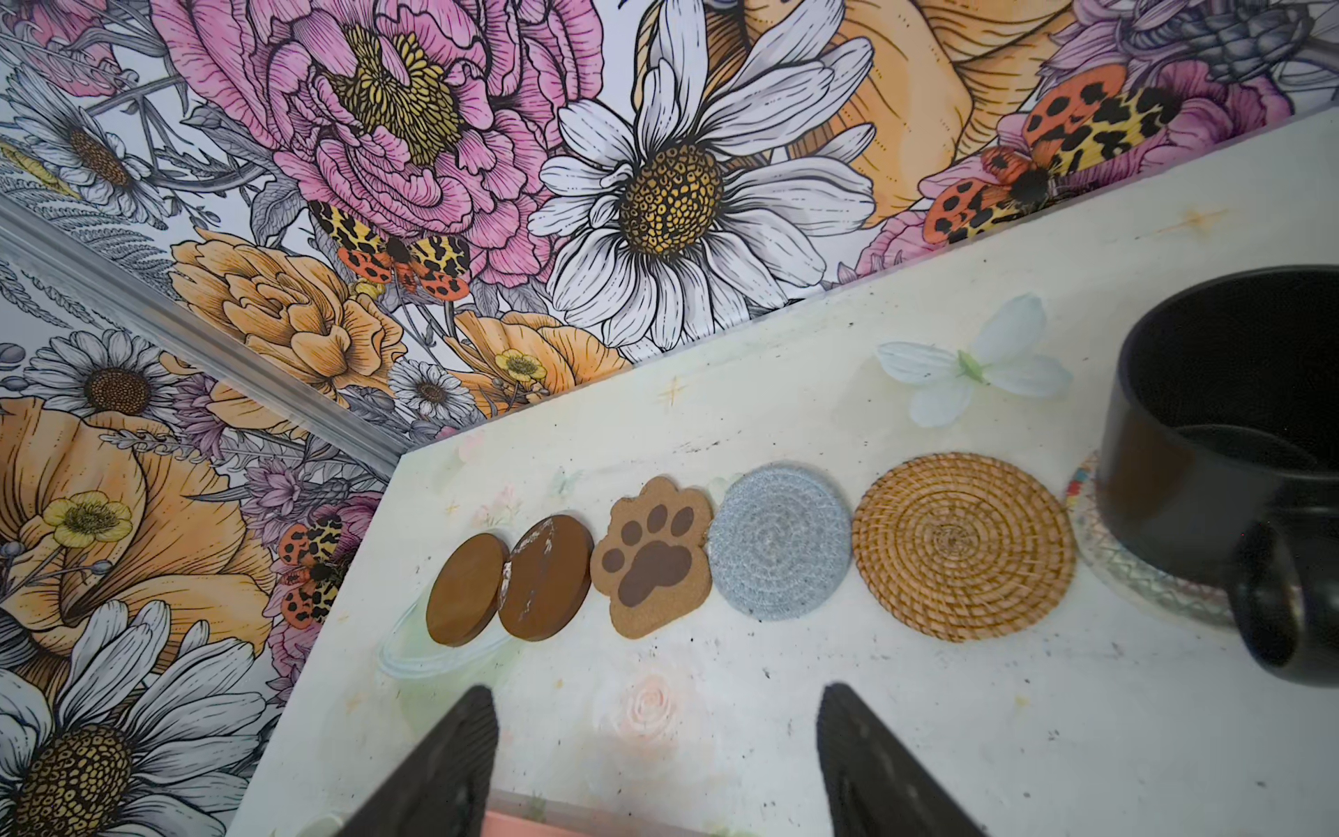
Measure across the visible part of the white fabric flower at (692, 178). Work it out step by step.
Real size ≈ 26.8 cm
Opposite edges: (543, 180), (866, 177)
Apparent size = √((866 − 543)² + (180 − 177)²) = 323 px
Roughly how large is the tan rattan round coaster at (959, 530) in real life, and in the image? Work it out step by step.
Real size ≈ 10.3 cm
Opposite edges: (951, 453), (976, 638)
Apparent size = √((976 − 951)² + (638 − 453)²) = 187 px
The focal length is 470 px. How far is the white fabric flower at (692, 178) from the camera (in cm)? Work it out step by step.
Distance = focal length × real size ÷ apparent size = 470 × 26.8 ÷ 323 = 39.0 cm
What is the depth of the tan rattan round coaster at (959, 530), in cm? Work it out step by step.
Distance = focal length × real size ÷ apparent size = 470 × 10.3 ÷ 187 = 25.9 cm
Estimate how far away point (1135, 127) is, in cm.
32.5
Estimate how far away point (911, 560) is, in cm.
27.5
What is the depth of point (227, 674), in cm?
59.0
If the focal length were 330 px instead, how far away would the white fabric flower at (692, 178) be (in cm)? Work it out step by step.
Distance = focal length × real size ÷ apparent size = 330 × 26.8 ÷ 323 = 27.4 cm
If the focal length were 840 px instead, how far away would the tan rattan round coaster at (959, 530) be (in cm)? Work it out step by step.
Distance = focal length × real size ÷ apparent size = 840 × 10.3 ÷ 187 = 46.3 cm
